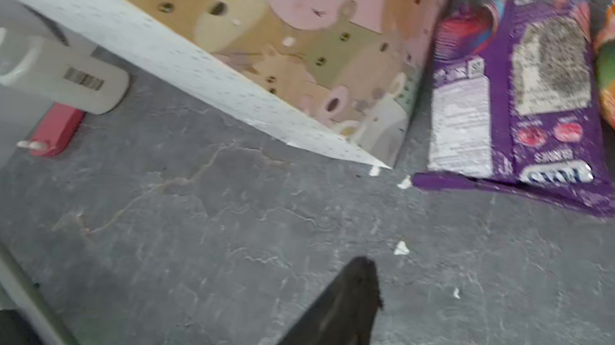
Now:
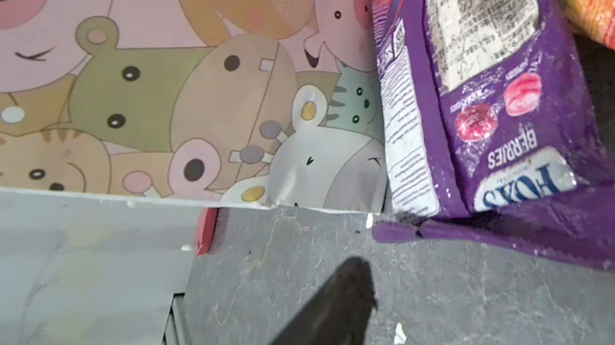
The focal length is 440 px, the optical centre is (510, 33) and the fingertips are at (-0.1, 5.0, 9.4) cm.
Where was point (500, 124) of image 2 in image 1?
[549, 141]
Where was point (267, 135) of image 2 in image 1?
[374, 96]
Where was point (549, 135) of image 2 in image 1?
[582, 155]
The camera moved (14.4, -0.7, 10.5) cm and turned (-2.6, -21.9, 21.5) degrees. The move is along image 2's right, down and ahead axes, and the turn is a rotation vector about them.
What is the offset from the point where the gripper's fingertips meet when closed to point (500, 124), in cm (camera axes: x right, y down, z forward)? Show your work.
In image 1: (549, 141)
Lens distortion: small
With the camera's turn undone = (549, 141) rotated by (2.6, 21.9, -21.5) degrees = (769, 75)
Parallax in x = 769 - 500 = 269 px
Pixels from centre = 769 - 510 = 259 px
Depth = (focal length · move right - pixels from centre · move ahead) / parallax = (440 · 14.4 - 259 · 10.5) / 269 = (6336 - 2719.5) / 269 = 3616.5 / 269 = 13.4 cm
Right of the camera ≈ -0.3 cm
Down from the camera ≈ 2.6 cm
From the fingertips = (right, down, depth) - fingertips = (-0.3, 2.6, 13.4) - (-0.1, 5.0, 9.4) = (-0.2, -2.4, 4.0) cm
Is that point where the fingertips would close? no
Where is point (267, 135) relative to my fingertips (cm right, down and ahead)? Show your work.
In image 1: (374, 96)
Lens distortion: small
With the camera's turn undone = (374, 96) rotated by (2.6, 21.9, -21.5) degrees = (570, 87)
Parallax in x = 570 - 267 = 303 px
Pixels from centre = 570 - 510 = 60 px
Depth = (focal length · move right - pixels from centre · move ahead) / parallax = (440 · 14.4 - 60 · 10.5) / 303 = (6336 - 630) / 303 = 5706 / 303 = 18.8 cm
Right of the camera ≈ -10.5 cm
Down from the camera ≈ 4.1 cm
From the fingertips = (right, down, depth) - fingertips = (-10.5, 4.1, 18.8) - (-0.1, 5.0, 9.4) = (-10.4, -0.9, 9.4) cm
Is that point where the fingertips would close? no
